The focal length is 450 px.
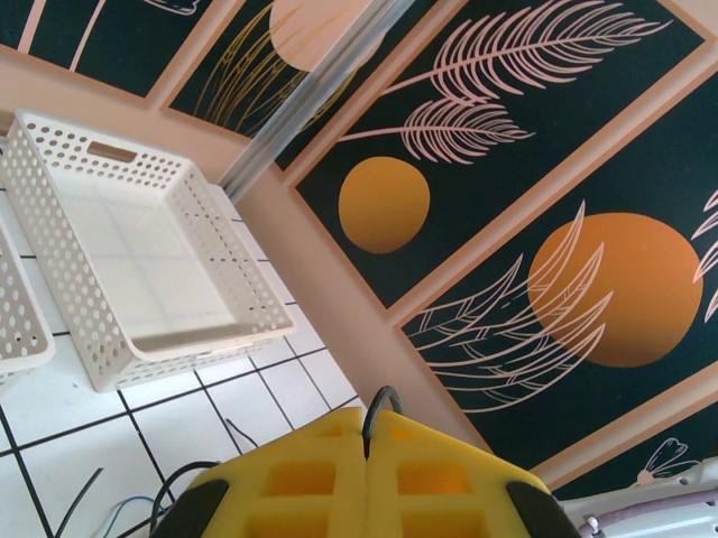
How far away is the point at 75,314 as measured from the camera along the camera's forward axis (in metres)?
0.435

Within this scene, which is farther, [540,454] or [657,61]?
[540,454]

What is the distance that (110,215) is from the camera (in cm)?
59.9

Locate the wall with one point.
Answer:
[505,168]

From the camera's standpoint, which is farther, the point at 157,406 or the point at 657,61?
the point at 657,61

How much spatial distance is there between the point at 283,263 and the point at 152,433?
0.500 metres

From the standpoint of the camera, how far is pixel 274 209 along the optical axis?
91.1 cm

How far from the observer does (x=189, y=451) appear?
0.457 m

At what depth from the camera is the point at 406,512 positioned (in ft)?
0.191

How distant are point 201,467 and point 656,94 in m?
0.759

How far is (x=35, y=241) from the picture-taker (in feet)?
1.544

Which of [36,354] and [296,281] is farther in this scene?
[296,281]

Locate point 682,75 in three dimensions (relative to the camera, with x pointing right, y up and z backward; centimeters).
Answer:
(45.1, 27.2, -60.9)

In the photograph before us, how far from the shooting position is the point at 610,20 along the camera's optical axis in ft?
2.110

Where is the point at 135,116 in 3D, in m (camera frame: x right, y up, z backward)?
(-0.336, 0.236, -0.668)

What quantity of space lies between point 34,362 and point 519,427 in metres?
0.664

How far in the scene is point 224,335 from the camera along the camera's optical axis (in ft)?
2.004

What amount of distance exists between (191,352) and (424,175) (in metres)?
0.503
